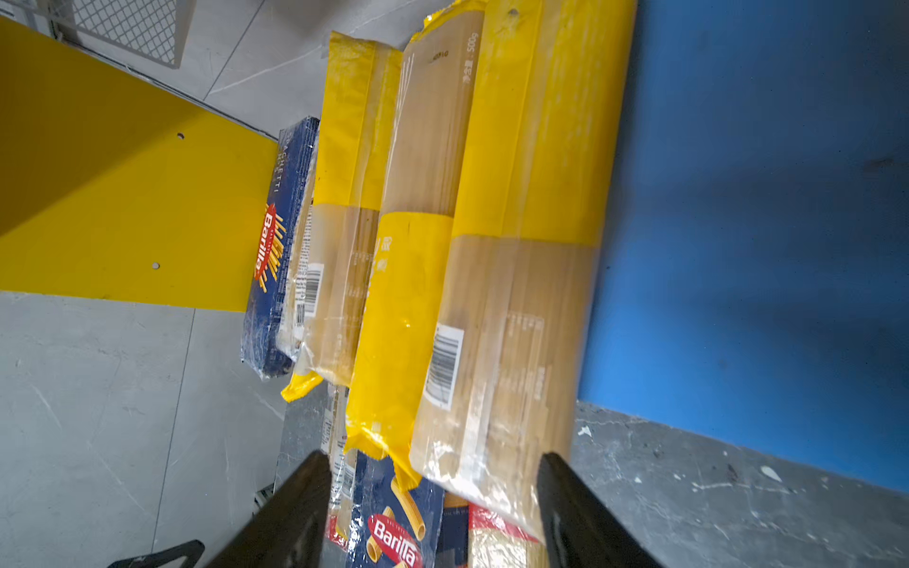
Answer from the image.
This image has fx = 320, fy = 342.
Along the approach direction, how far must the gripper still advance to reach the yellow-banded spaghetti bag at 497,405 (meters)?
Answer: 0.047 meters
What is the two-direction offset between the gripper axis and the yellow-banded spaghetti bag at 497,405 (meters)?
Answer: 0.030 meters right, 0.027 meters down
